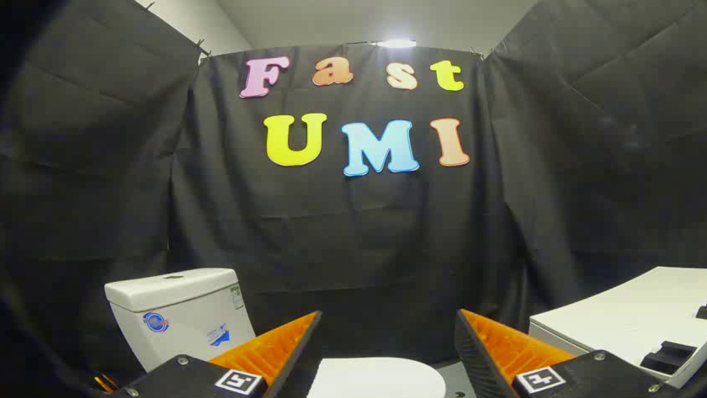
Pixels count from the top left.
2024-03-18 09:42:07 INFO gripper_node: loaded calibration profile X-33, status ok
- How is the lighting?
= A bright light near the top lights the scene, though the black cloth stays dark.
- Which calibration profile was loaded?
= X-33
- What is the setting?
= An indoor area enclosed by black cloth
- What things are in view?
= Colourful letters, black cloth, a toilet cistern, white objects and orange-and-black gripper fingers
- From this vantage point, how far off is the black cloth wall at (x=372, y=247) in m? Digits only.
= 1.27
